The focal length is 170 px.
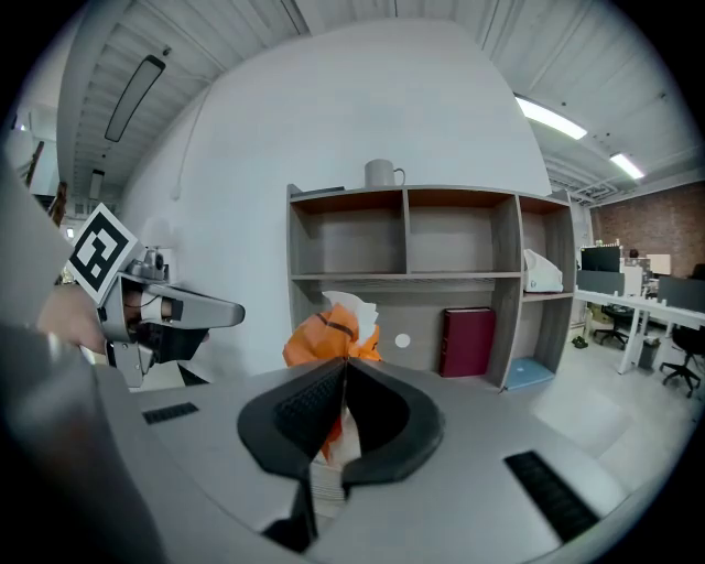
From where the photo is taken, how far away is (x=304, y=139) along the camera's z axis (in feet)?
1.735

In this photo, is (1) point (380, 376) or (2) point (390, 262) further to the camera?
(2) point (390, 262)

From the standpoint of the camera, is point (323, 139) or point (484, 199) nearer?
point (484, 199)

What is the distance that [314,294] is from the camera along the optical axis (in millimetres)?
560

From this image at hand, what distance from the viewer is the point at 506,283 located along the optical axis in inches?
14.98

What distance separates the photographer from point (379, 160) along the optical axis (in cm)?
38.8

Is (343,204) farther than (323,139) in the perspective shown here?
No

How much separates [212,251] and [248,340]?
0.462 metres

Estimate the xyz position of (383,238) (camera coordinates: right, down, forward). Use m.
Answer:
(0.101, -0.126, 0.510)

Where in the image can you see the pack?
(331, 328)

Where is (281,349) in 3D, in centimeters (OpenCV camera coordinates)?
(-28.7, 29.1, 62.2)

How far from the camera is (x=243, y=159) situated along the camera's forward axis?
590 millimetres

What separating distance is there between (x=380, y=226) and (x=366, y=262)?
0.124 m

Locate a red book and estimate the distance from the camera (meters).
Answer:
(469,342), 0.435 meters

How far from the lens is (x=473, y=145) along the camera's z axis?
1.359ft

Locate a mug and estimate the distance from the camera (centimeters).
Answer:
[380, 172], 39.3 centimeters

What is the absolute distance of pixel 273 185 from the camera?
569mm

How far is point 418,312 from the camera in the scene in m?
0.505

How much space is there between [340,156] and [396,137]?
20.7cm

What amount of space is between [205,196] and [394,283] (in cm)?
101.8
